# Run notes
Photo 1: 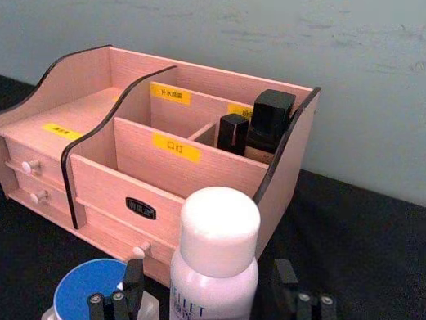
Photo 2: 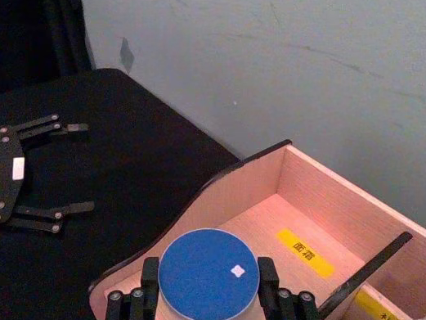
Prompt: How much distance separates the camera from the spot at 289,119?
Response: 38.2 centimeters.

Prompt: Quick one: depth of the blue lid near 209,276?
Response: 15.0 centimeters.

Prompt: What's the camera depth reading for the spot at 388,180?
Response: 31.3 centimeters.

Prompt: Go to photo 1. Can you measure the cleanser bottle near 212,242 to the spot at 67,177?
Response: 19.7 centimeters.

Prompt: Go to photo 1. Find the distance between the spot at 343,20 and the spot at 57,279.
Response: 39.4 centimeters.

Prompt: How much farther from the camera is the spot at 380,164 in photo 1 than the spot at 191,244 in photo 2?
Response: 25.9 centimeters.

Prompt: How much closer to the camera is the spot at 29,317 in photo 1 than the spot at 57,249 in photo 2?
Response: 10.7 centimeters.

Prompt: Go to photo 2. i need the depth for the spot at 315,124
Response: 35.6 centimeters.

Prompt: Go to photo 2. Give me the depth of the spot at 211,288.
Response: 14.7 centimeters.

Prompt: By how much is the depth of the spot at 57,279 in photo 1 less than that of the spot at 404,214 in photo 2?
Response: 4.5 centimeters.

